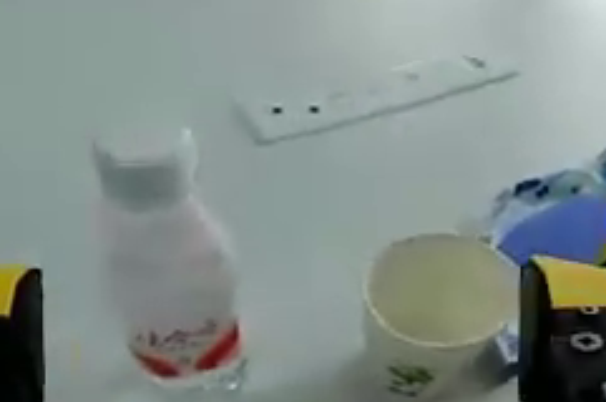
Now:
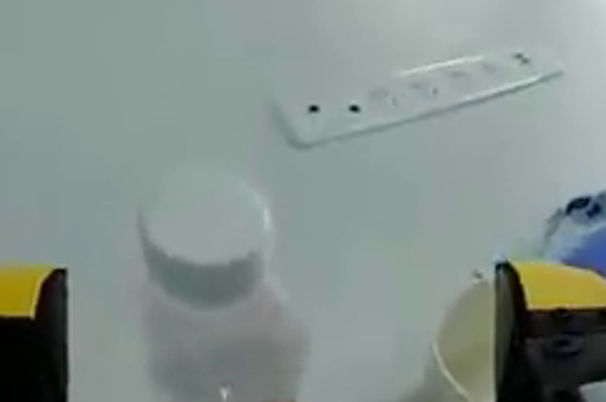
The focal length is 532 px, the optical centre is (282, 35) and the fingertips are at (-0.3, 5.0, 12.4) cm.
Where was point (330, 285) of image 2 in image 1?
[284, 257]
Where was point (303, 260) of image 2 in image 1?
[260, 237]
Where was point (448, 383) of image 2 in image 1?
[383, 329]
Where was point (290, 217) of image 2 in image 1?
[249, 203]
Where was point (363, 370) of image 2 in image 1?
[313, 329]
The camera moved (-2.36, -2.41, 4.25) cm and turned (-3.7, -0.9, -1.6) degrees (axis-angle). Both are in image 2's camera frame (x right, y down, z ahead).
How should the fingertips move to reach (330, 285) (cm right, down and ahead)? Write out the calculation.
Match in image 1: (284, 257)
Lens distortion: too large to triangulate
Depth by eye ≈ 28.5 cm
Right of the camera ≈ 2.8 cm
Down from the camera ≈ 14.5 cm
From the fingertips = (right, down, depth) - fingertips = (2.8, 14.5, 28.5) - (-0.3, 5.0, 12.4) = (3.1, 9.5, 16.1) cm
Between the fingers? no
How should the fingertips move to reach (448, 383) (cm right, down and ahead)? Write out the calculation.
Match in image 1: (383, 329)
Lens distortion: too large to triangulate
Depth by eye ≈ 16.2 cm
Right of the camera ≈ 6.3 cm
Down from the camera ≈ 13.1 cm
From the fingertips = (right, down, depth) - fingertips = (6.3, 13.1, 16.2) - (-0.3, 5.0, 12.4) = (6.6, 8.1, 3.8) cm
Between the fingers? no
